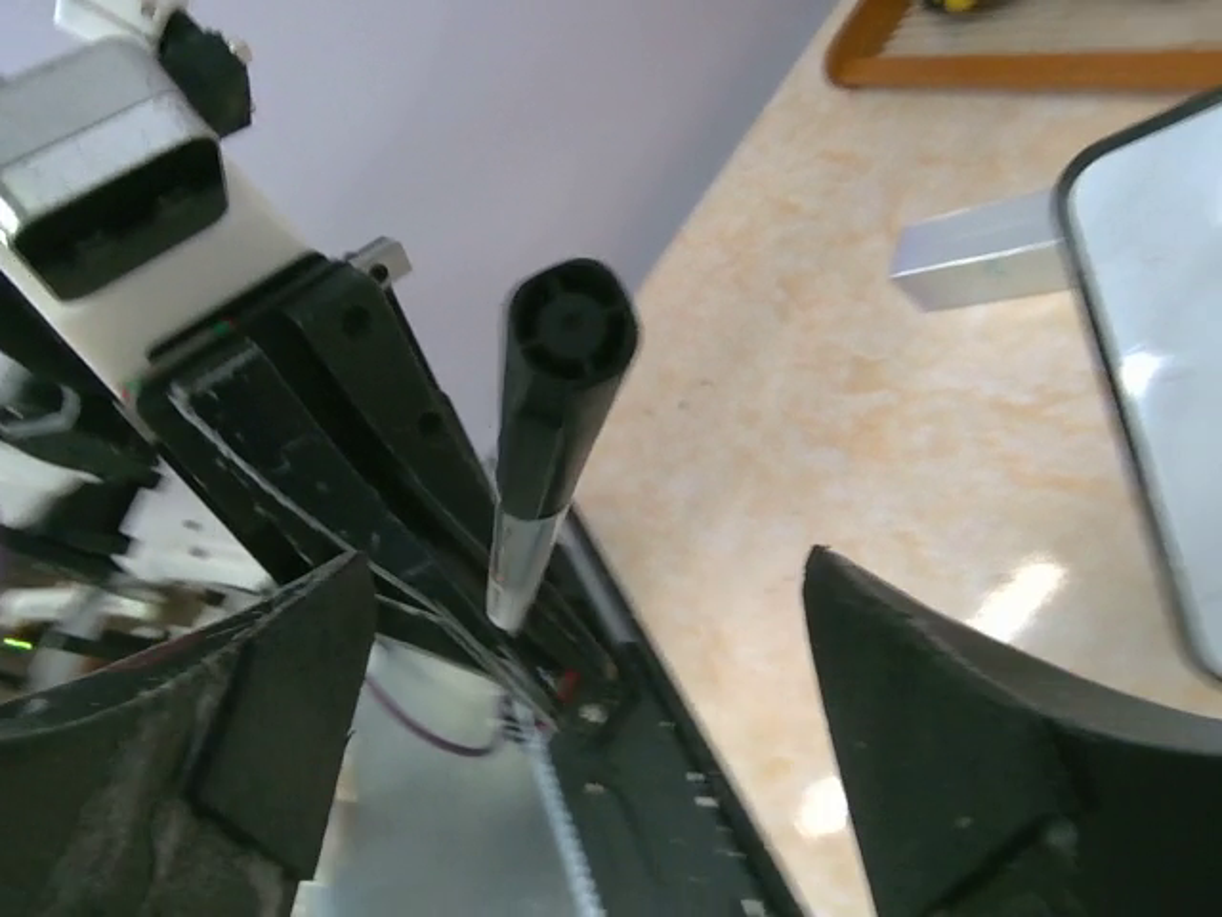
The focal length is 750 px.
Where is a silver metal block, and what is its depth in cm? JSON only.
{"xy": [990, 253], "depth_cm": 40.9}
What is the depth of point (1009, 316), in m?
0.434
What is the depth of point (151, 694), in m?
0.079
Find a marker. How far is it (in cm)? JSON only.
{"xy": [569, 319], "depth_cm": 6.7}
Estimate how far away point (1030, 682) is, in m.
0.088
